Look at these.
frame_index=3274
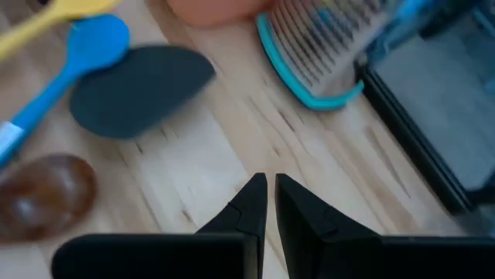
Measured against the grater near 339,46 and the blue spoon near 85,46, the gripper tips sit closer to the grater.
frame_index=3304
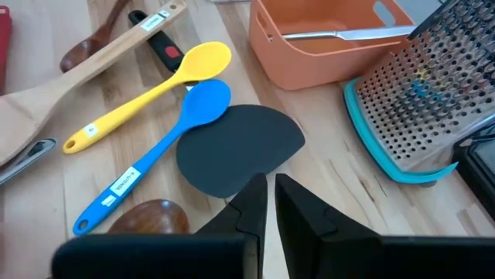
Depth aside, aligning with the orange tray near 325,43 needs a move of 10.2 centimetres to the right and 6.0 centimetres up.
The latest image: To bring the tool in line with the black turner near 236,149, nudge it left.
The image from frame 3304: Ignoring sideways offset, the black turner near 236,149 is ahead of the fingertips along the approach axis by 13.4 centimetres.
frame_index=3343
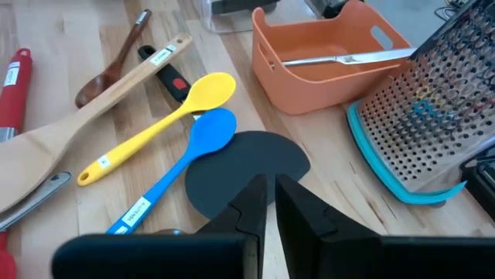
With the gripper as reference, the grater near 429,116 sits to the right.
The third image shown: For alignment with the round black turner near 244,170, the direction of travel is left.
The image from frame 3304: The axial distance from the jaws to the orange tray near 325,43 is 29.6 centimetres.
